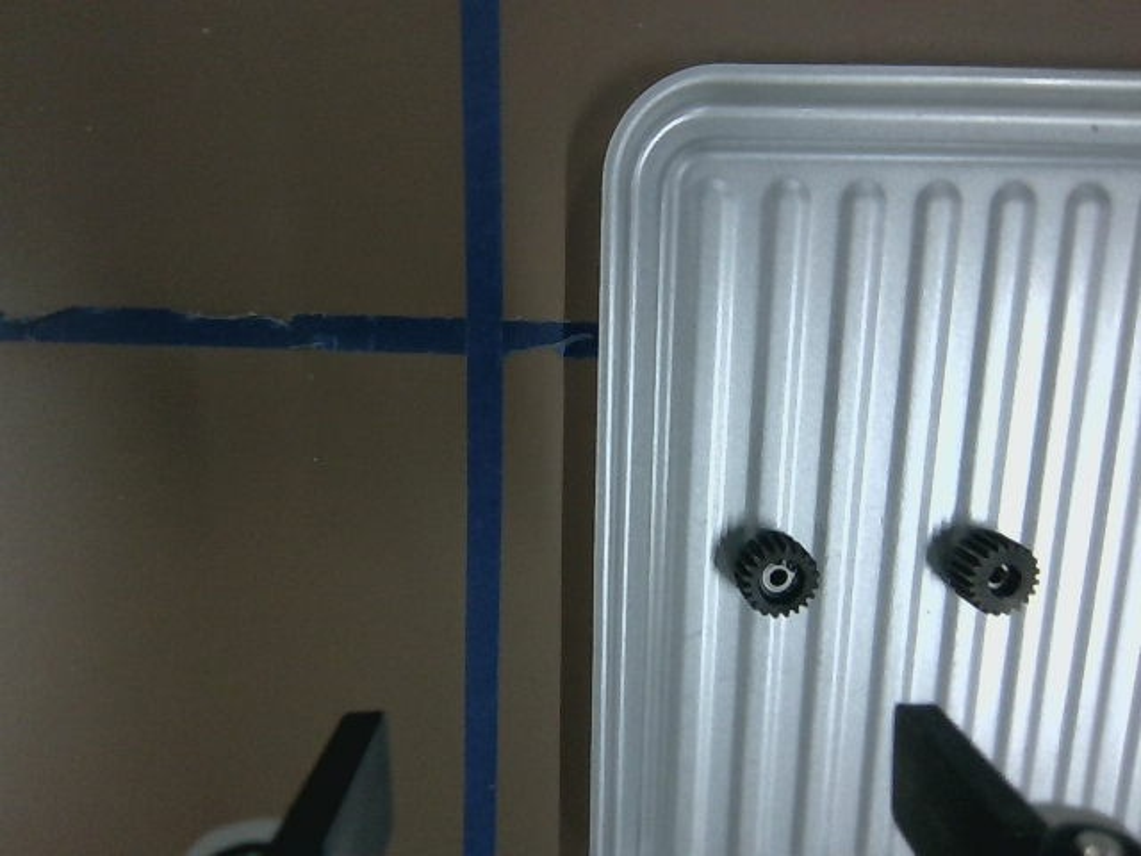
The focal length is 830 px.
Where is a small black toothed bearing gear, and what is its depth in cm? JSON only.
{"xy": [778, 578], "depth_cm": 23.3}
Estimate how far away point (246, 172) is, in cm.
21.7
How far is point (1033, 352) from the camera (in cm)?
22.7
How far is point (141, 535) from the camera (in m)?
0.236
